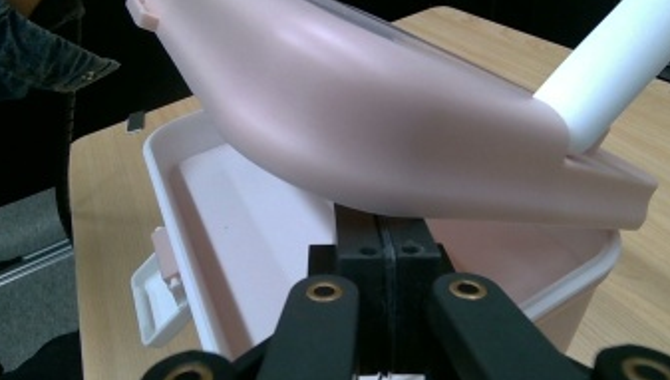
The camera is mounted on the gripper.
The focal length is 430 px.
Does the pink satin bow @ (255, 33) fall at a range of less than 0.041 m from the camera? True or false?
This photo doesn't show any pink satin bow.
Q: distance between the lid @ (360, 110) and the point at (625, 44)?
0.059 m.
